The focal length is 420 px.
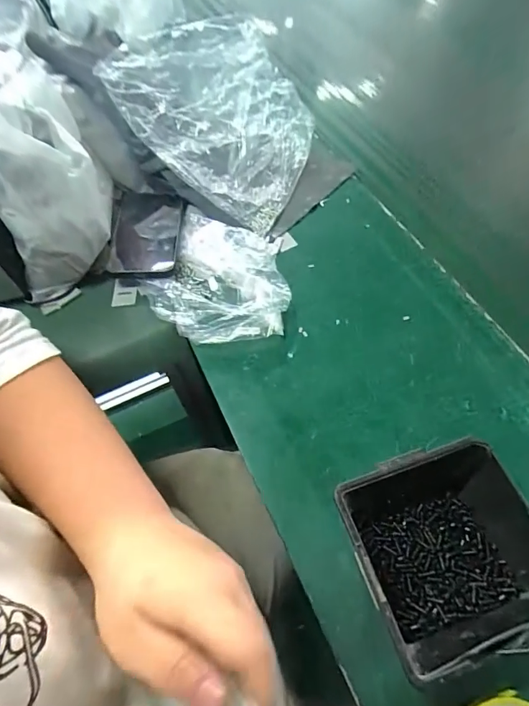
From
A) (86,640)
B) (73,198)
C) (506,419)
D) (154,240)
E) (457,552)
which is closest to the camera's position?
(86,640)

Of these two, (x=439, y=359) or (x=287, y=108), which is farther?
(x=287, y=108)

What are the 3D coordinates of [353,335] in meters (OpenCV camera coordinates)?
(0.091, -0.018, 0.426)

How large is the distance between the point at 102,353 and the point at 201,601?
0.292 m

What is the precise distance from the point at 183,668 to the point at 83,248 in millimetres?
386

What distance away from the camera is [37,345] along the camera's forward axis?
13.40 inches

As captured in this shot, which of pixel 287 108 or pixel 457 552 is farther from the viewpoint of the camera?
pixel 287 108

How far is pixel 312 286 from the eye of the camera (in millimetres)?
458

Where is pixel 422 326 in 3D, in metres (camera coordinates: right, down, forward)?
(0.163, -0.027, 0.429)

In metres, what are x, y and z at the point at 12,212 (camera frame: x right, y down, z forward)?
(-0.245, -0.136, 0.406)

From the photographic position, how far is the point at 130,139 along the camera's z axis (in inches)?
20.16

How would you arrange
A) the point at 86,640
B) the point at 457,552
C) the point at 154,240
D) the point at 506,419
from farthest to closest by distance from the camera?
the point at 154,240 > the point at 506,419 > the point at 457,552 > the point at 86,640

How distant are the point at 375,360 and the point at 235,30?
46.0cm

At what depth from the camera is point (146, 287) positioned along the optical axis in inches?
17.51

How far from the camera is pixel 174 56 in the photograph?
0.514 meters

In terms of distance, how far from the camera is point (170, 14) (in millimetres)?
745

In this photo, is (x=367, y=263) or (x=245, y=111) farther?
(x=245, y=111)

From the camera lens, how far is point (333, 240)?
49.4 cm

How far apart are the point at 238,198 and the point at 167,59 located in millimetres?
192

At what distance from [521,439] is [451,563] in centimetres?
13.0

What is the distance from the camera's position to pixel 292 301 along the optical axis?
453 millimetres

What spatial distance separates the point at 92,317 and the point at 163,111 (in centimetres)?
30.2

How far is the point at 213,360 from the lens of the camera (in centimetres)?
41.9
